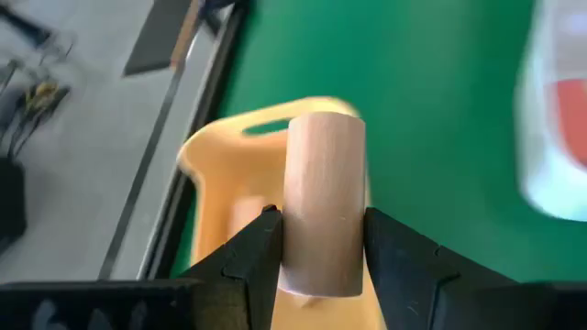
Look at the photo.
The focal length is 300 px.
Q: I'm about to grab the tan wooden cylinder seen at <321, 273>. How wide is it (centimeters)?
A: Approximately 2.8 centimeters.
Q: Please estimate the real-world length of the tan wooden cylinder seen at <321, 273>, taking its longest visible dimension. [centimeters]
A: Approximately 6.0 centimeters.
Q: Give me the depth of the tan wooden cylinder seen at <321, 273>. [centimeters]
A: Approximately 9.4 centimeters.
